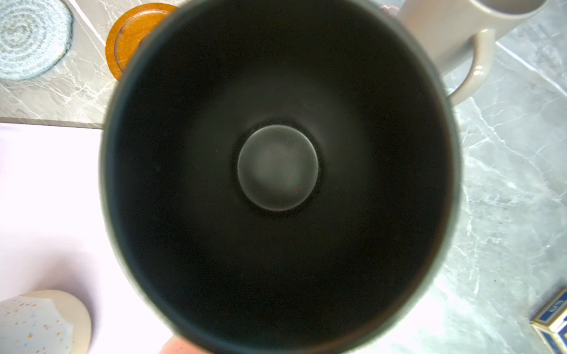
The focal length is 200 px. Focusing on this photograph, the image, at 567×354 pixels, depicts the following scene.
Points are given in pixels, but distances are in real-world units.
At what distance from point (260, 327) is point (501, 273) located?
12.48 inches

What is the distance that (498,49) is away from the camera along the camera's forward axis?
267mm

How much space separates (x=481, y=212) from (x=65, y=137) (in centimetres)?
48.3

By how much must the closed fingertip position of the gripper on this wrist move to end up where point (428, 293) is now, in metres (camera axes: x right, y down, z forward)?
(0.170, 0.078, 0.127)

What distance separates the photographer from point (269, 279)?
88 millimetres

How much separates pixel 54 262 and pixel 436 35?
409mm

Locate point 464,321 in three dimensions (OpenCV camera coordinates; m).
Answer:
(0.207, 0.156, 0.220)

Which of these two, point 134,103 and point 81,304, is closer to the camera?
point 134,103

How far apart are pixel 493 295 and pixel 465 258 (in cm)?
4.6

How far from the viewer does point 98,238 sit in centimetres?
20.9

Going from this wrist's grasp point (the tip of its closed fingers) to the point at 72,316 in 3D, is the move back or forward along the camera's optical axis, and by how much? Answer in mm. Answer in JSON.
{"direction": "forward", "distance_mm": 85}

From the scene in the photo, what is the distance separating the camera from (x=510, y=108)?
0.256 metres

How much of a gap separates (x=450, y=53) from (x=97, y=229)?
37.0 cm

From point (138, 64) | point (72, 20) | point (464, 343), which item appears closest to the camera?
point (138, 64)

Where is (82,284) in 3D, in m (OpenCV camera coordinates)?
(-0.199, 0.109, 0.204)

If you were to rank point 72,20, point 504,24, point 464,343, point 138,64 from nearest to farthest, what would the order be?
point 138,64
point 504,24
point 464,343
point 72,20

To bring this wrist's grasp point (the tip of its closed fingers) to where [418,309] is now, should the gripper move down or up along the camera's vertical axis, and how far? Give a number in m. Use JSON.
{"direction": "down", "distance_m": 0.092}

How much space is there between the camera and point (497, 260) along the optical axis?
0.230 metres

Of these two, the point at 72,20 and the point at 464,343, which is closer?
the point at 464,343

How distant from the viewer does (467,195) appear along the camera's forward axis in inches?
9.38

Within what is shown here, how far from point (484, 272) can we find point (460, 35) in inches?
9.42

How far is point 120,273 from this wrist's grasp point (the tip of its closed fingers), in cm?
20.2

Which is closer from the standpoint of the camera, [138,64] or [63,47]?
[138,64]

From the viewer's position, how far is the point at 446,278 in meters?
0.225

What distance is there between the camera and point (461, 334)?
218 millimetres

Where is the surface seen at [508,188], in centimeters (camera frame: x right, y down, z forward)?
(28.1, 2.0, 24.2)

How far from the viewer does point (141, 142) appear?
0.209 ft
